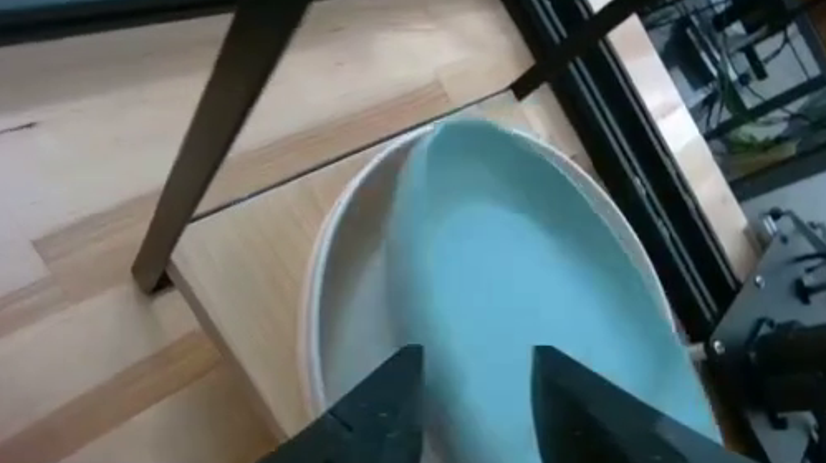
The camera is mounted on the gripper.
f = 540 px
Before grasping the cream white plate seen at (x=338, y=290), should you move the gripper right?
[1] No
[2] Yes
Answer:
[1] No
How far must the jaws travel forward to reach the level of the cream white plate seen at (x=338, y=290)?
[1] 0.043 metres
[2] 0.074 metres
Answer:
[2] 0.074 metres
